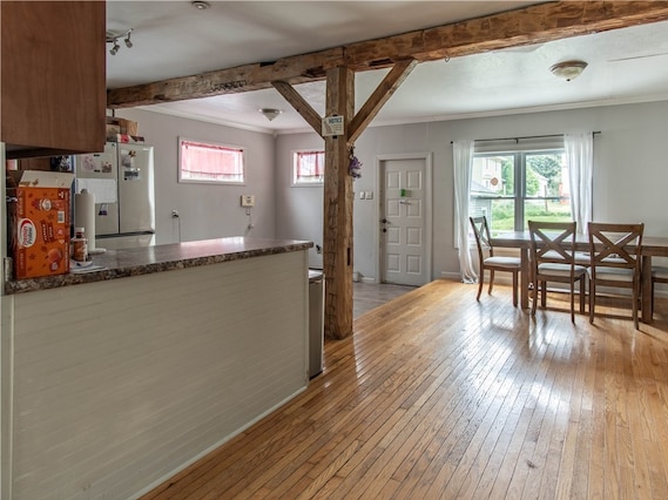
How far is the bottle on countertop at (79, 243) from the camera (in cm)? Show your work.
Endpoints: (78, 227), (80, 262)
Physical size ~ 12.8 cm
Size in pixels = sqrt((80 - 78)**2 + (262 - 227)**2) = 35 px
Focal length ~ 440 px
Distance = focal length * physical size / size in pixels = 440 * 12.8 / 35 = 160.9 cm
